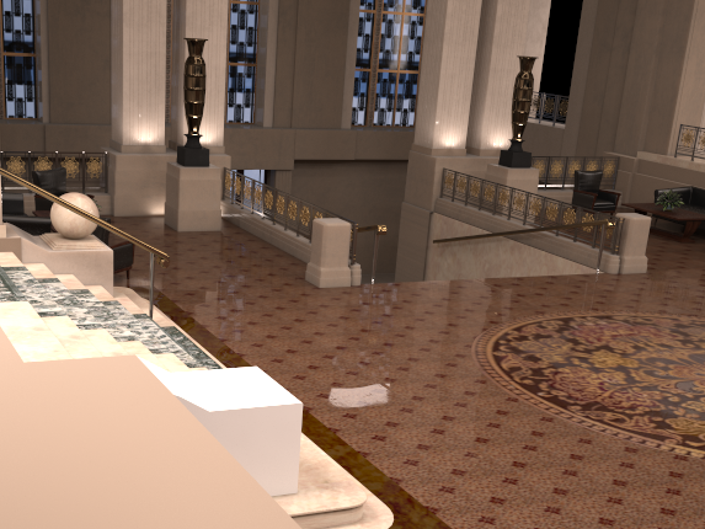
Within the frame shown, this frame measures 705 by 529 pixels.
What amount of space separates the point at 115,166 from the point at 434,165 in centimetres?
589

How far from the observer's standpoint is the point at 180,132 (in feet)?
60.3

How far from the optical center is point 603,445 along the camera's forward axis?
30.0 feet

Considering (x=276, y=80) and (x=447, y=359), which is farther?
(x=276, y=80)

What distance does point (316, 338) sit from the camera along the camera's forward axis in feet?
38.2

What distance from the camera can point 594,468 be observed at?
8.63 metres

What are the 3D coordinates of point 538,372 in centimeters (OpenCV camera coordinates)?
(189, 110, 1110)

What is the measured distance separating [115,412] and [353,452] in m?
2.72

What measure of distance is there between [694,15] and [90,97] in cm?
1235

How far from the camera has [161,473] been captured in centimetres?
551

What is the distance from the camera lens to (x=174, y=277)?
45.6ft

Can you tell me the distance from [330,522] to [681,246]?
12.9 m

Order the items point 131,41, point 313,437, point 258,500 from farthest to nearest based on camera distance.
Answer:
point 131,41 → point 313,437 → point 258,500

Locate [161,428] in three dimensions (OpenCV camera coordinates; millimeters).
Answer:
(-1094, 934, 6126)

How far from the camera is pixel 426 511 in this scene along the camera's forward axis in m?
7.57

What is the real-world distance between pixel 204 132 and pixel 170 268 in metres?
4.60

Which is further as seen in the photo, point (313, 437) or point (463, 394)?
point (463, 394)

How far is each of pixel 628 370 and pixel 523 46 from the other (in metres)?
10.7

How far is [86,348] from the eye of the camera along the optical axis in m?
7.96

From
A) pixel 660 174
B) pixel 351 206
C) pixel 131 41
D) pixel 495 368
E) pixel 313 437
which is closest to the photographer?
pixel 313 437

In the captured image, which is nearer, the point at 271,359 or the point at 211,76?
the point at 271,359

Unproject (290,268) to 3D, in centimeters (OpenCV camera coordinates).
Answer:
(-84, 6, 1488)

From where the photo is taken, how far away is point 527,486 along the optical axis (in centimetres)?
815
